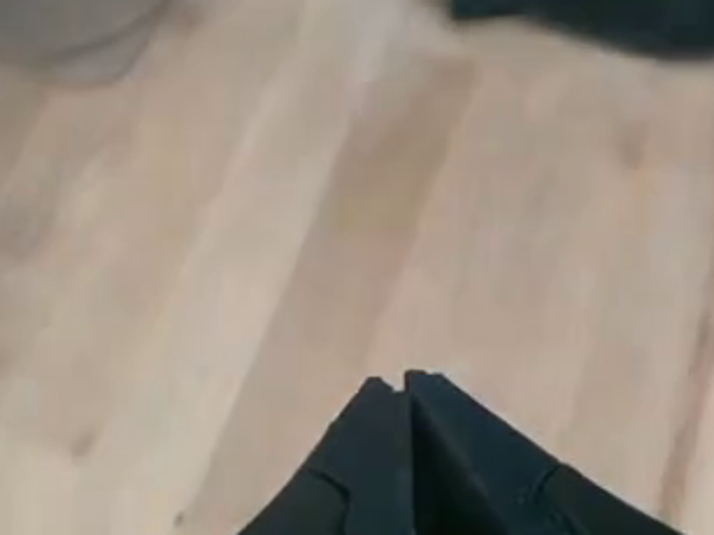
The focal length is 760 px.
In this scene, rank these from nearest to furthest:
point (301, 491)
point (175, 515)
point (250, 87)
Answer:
1. point (301, 491)
2. point (175, 515)
3. point (250, 87)

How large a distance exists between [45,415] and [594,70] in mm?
317

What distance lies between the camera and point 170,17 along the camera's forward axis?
38.2cm

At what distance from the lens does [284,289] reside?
1.118 feet

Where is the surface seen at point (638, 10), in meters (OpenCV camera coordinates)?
(0.145, -0.133, 0.393)

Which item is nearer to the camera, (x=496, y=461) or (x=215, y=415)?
(x=496, y=461)

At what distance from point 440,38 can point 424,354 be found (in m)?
0.169

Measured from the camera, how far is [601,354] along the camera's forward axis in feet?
1.140

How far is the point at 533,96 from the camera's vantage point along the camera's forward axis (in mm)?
390

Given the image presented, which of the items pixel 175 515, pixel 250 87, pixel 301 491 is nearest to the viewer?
pixel 301 491

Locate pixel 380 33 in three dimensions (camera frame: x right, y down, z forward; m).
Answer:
(0.012, -0.122, 0.392)

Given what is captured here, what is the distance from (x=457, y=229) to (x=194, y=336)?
132 millimetres

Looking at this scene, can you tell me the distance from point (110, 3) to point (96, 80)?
39mm

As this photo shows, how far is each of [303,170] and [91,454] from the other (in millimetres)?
159

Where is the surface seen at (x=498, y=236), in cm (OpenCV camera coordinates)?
(6.7, -1.5, 36.2)

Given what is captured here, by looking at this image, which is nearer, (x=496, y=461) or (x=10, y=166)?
(x=496, y=461)

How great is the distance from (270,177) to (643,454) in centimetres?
20.9

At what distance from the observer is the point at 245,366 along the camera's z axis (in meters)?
0.328

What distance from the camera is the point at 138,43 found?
0.375 m

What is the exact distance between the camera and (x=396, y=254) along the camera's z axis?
353 millimetres

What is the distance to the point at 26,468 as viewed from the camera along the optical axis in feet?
0.998

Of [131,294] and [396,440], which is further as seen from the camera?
[131,294]

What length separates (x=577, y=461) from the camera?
1.084 feet
